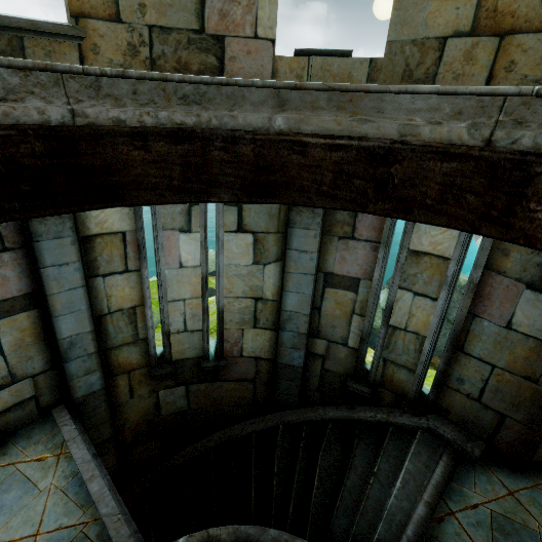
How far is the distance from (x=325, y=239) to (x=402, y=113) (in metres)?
3.33

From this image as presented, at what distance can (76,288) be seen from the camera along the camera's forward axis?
4.39m

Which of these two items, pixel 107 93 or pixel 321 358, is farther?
pixel 321 358

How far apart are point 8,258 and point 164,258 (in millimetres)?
1899

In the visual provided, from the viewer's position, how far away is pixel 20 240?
3.86 meters

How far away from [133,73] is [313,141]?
975mm

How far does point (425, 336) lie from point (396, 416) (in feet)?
4.92

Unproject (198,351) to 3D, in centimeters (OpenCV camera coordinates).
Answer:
(-131, 144, 595)

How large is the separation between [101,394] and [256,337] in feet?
8.78

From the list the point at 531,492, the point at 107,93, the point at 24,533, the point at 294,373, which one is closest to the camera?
the point at 107,93

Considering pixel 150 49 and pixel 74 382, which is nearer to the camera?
pixel 150 49

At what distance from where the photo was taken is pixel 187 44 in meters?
3.81

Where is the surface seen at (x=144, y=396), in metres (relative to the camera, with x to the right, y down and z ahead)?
(-2.29, 2.25, 5.96)

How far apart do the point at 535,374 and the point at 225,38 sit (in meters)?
5.58

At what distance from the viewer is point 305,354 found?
5.99m

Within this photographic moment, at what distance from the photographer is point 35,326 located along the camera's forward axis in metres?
4.35

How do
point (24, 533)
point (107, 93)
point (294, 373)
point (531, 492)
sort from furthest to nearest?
point (294, 373), point (531, 492), point (24, 533), point (107, 93)

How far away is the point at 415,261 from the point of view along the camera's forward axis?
4.64 meters

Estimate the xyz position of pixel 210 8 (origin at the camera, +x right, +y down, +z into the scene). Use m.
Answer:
(-0.71, -3.09, 3.69)

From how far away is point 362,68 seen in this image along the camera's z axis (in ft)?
12.9

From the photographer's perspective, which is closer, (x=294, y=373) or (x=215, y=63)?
(x=215, y=63)

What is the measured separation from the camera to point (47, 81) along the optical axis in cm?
139

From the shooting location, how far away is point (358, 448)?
5355 mm
